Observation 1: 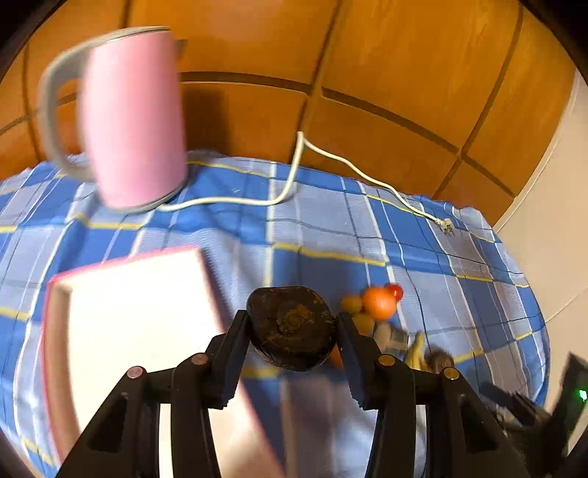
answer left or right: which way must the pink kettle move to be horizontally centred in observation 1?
Right.

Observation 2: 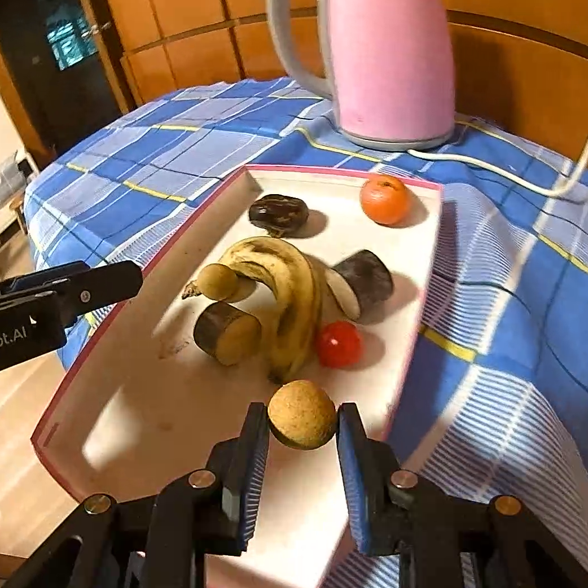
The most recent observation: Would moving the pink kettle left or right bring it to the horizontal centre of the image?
Left.

